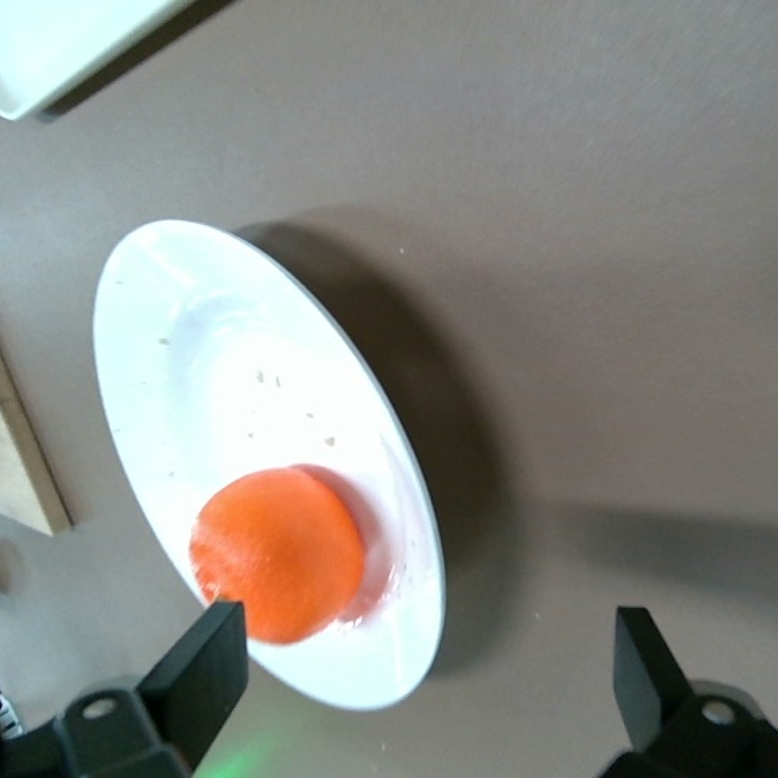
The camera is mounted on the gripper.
Assuming grippers parked at each side edge of the image and the closer one picks things up, will the right gripper pick up the plate at pixel column 230, row 376?

No

Where should a text box go to avoid covering the plate at pixel column 230, row 376, left or right?

Right

